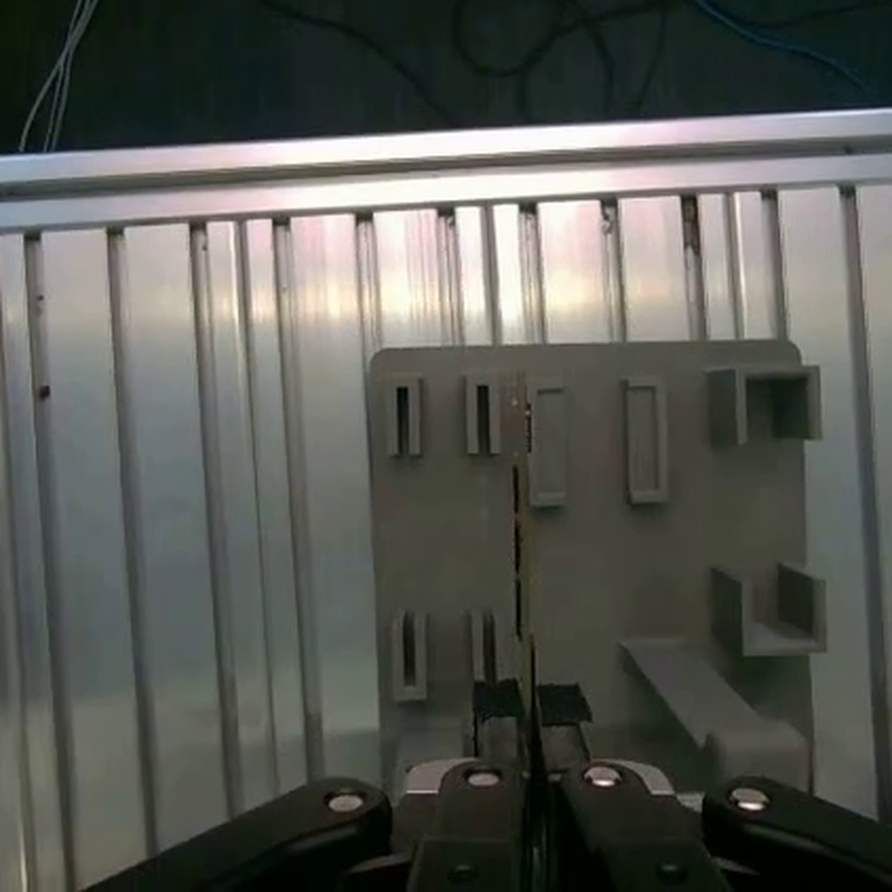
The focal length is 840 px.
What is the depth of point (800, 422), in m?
0.374
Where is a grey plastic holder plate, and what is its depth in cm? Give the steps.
Pixel: (665, 464)
Edges: (375, 572), (801, 562)
Apparent span = √((801 − 375)² + (572 − 562)²) = 426 px
Real span ≈ 20.3 cm
Depth = focal length × real span / apparent span = 840 × 20.3 / 426 = 40.0 cm
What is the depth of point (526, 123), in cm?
122.2
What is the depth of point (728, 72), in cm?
124.2
